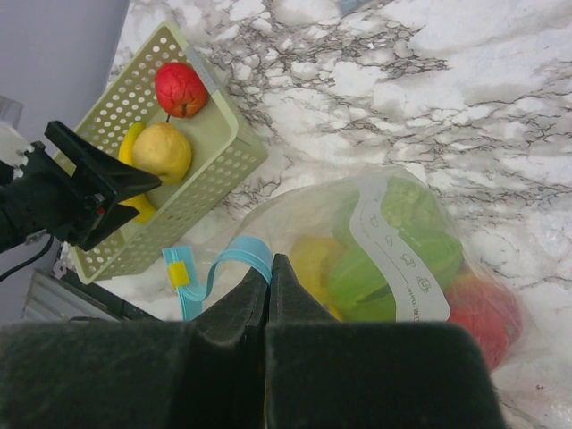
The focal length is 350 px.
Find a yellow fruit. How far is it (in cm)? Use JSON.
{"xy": [162, 149], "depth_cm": 43.6}
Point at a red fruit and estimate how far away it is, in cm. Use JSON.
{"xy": [181, 93], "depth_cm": 44.4}
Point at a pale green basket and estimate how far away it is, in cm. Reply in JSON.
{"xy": [229, 151], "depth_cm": 36.6}
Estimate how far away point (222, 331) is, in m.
0.073
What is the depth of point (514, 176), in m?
0.315
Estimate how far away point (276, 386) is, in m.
0.030
